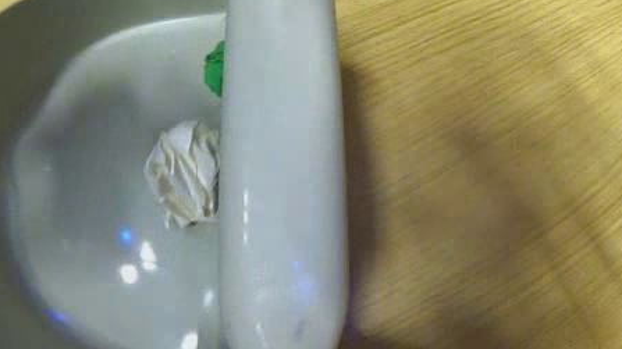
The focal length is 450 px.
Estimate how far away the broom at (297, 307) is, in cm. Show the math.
True size ≈ 3.5 cm
Opposite edges: (220, 309), (347, 307)
Apparent size = sqrt((347 - 220)^2 + (309 - 307)^2) = 127 px
Distance from the camera = focal length * true size / apparent size = 450 * 3.5 / 127 = 12.4 cm
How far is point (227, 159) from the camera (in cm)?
12.8
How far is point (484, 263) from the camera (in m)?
0.200
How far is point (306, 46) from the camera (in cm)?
13.0
